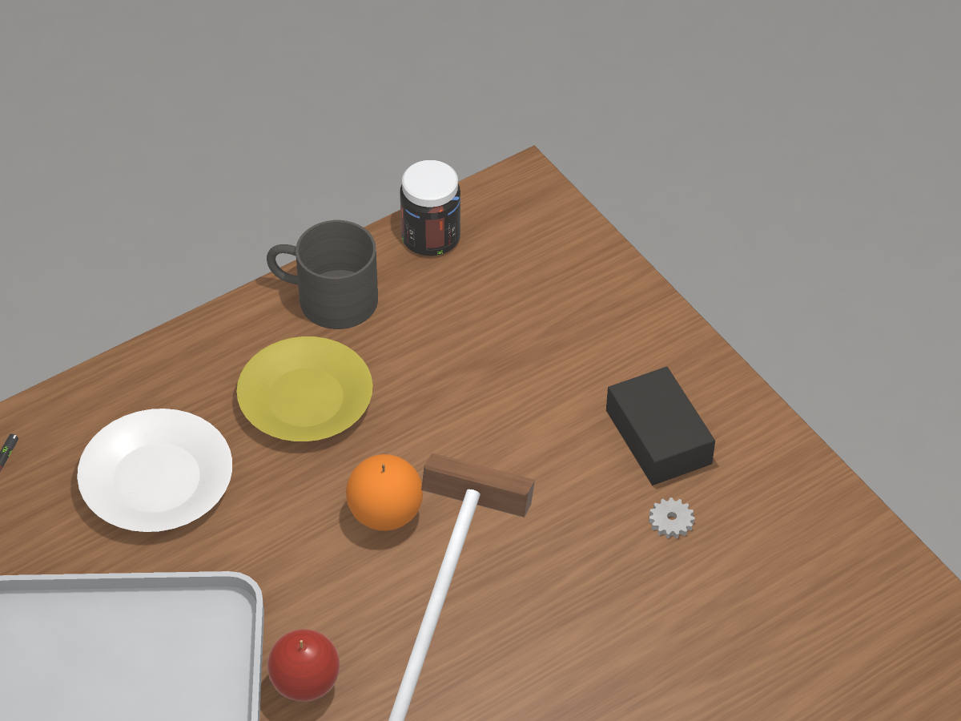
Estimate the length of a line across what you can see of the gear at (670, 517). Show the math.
Real size ≈ 4.6 cm
Edge pixels: (649, 517), (694, 517)
Apparent size = 694 - 649 = 45 px
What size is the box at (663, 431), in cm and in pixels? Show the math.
Real size ≈ 11.7 cm
Edge pixels: (631, 379), (689, 472)
Apparent size = √((689 - 631)² + (472 - 379)²) = 110 px
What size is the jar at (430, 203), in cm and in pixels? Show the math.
Real size ≈ 10.6 cm
Edge pixels: (430, 160), (430, 255)
Apparent size = 255 - 160 = 95 px
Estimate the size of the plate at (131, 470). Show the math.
Real size ≈ 15.8 cm
Edge pixels: (78, 470), (231, 470)
Apparent size = 231 - 78 = 153 px
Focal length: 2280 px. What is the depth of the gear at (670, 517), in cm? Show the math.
Depth = focal length · real size / apparent size = 2280 · 4.6 / 45 = 233.1 cm
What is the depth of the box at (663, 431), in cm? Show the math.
Depth = focal length · real size / apparent size = 2280 · 11.7 / 110 = 242.5 cm
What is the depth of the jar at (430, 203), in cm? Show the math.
Depth = focal length · real size / apparent size = 2280 · 10.6 / 95 = 254.4 cm
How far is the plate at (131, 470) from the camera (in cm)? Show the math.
Depth = focal length · real size / apparent size = 2280 · 15.8 / 153 = 235.5 cm
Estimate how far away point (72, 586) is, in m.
2.256
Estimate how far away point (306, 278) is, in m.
2.439
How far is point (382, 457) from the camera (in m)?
2.286
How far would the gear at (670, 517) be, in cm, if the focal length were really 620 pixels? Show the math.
Depth = focal length · real size / apparent size = 620 · 4.6 / 45 = 63.4 cm
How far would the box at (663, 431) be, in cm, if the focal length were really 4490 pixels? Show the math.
Depth = focal length · real size / apparent size = 4490 · 11.7 / 110 = 477.6 cm
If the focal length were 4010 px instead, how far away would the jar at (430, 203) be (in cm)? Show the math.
Depth = focal length · real size / apparent size = 4010 · 10.6 / 95 = 447.4 cm
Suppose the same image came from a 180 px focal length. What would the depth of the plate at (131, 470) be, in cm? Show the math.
Depth = focal length · real size / apparent size = 180 · 15.8 / 153 = 18.6 cm
